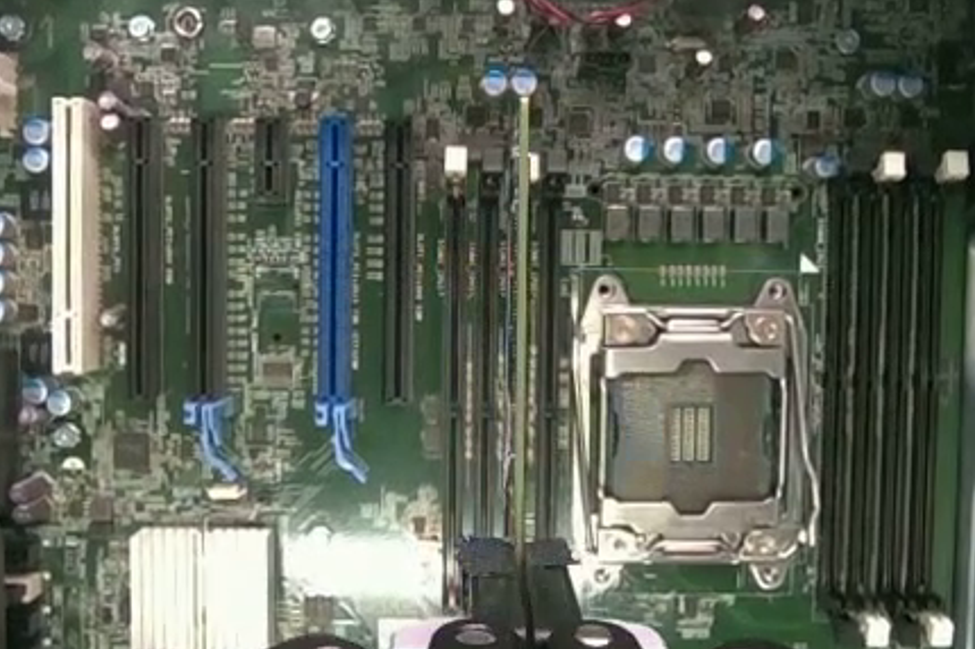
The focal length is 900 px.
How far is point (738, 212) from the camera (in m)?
0.288
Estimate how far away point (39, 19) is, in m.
0.288
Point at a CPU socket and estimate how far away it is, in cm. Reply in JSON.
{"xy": [694, 461], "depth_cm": 29.3}
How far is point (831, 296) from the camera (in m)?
0.293
